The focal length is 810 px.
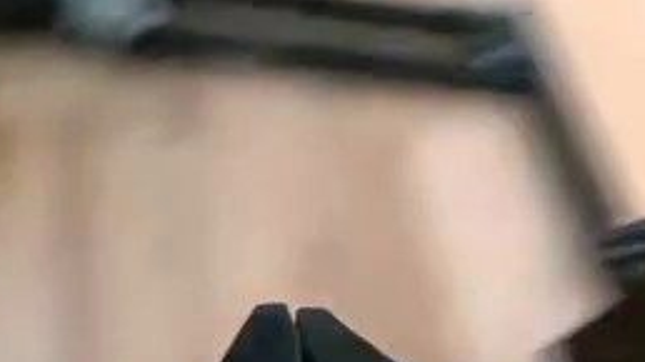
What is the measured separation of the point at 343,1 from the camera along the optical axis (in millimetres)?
594

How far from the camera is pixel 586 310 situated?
514 millimetres

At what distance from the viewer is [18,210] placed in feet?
1.33

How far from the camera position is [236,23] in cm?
54.2

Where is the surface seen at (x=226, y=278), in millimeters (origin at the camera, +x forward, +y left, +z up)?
(428, 53, -52)

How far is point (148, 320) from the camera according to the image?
1.296 ft

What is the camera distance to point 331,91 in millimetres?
552

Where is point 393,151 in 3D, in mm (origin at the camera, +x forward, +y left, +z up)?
(539, -44, 19)

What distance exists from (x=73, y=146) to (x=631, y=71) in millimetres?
483

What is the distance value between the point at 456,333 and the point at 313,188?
0.387ft

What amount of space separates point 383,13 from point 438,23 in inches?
1.75

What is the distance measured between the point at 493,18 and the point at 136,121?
30.0 centimetres

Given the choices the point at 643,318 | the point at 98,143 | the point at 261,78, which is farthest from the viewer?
the point at 261,78

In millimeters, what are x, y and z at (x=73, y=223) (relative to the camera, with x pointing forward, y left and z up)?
(412, 131, -22)

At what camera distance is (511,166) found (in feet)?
1.88

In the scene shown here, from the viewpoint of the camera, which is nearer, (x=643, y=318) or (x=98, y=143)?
(x=643, y=318)

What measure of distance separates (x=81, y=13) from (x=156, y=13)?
52mm

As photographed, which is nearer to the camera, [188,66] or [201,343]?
[201,343]

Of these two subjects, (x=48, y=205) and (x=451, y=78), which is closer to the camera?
(x=48, y=205)

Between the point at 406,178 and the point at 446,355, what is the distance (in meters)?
0.12

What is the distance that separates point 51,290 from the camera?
38.4 cm

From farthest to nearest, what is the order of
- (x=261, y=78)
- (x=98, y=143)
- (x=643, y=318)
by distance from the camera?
(x=261, y=78)
(x=98, y=143)
(x=643, y=318)

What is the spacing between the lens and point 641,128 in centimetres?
66.2
